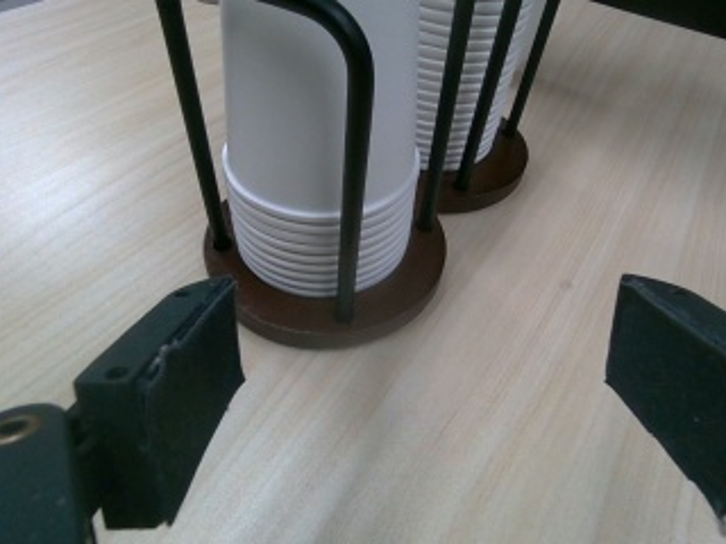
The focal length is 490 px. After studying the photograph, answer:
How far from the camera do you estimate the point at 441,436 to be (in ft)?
0.57

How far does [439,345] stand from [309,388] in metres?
0.06

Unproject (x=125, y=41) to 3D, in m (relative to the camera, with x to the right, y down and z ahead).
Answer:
(-0.171, -0.166, 0.358)

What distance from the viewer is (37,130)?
281 mm

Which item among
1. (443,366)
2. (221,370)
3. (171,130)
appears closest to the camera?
(221,370)

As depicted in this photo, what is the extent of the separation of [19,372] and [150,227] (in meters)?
0.08

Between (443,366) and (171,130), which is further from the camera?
(171,130)

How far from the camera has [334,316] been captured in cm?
19.0

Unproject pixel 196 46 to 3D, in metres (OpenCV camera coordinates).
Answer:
(-0.121, -0.165, 0.361)

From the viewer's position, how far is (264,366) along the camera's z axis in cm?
19.0

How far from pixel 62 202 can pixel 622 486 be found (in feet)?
0.89

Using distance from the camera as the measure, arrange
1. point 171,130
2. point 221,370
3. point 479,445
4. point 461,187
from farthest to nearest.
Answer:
point 171,130, point 461,187, point 479,445, point 221,370

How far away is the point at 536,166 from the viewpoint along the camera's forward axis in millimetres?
290

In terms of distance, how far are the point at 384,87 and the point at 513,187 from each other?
0.14 meters

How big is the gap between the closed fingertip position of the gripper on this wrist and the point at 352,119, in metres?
0.05

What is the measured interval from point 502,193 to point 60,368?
0.707 feet

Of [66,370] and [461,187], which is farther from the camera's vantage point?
[461,187]

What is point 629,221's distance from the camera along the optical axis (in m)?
0.26

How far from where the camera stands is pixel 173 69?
150mm

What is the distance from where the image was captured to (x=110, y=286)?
0.21 metres

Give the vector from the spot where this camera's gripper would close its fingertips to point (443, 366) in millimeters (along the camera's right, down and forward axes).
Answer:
(19, 30, 81)

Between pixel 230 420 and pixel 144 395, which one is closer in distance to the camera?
pixel 144 395

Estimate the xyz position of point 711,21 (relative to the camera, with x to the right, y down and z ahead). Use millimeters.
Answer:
(340, -245, 467)

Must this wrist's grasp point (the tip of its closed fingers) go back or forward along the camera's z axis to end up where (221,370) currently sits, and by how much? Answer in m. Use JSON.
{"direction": "back", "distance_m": 0.021}

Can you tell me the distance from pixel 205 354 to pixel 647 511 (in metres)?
0.16

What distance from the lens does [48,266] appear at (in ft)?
0.71

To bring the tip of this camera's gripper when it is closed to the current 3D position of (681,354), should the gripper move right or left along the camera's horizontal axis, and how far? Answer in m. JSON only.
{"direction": "right", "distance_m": 0.037}
